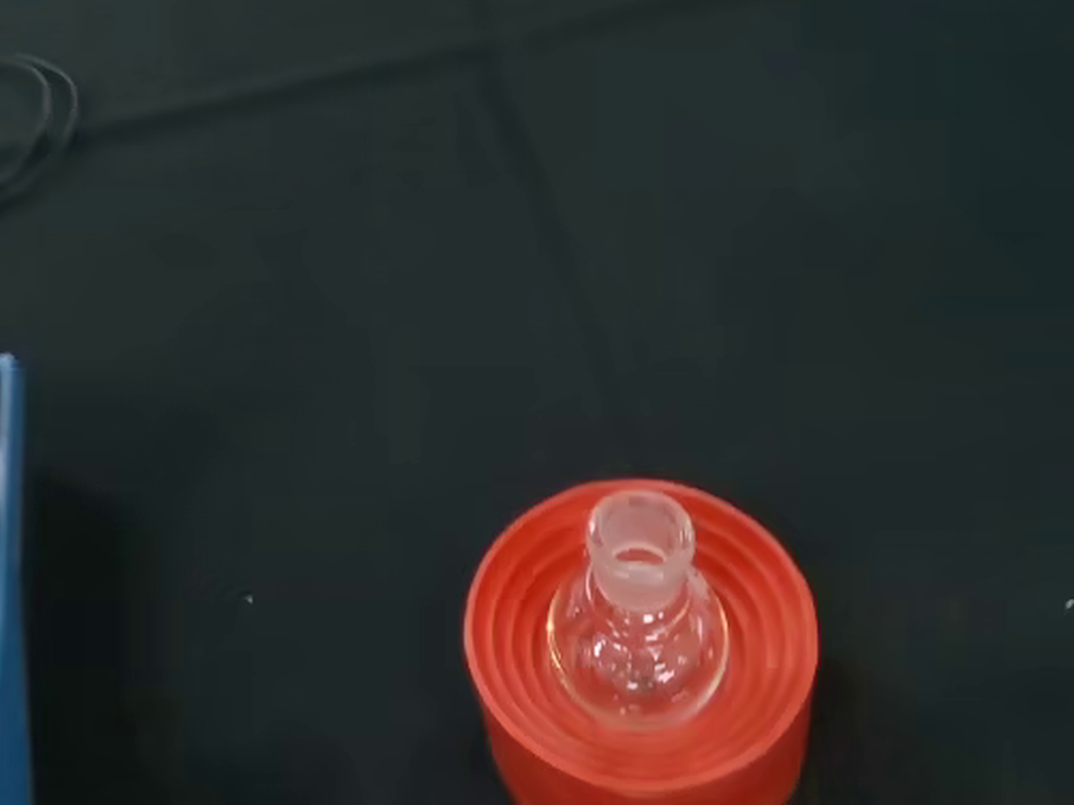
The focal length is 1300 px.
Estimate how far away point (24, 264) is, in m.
0.592
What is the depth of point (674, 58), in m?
0.623
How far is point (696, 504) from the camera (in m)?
0.384
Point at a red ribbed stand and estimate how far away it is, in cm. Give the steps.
Location: (739, 752)
Edge pixels: (467, 642), (816, 642)
Apparent size = 816 - 467 = 349 px
Physical size: about 9.2 cm
Distance = focal length * physical size / apparent size = 1300 * 9.2 / 349 = 34.3 cm
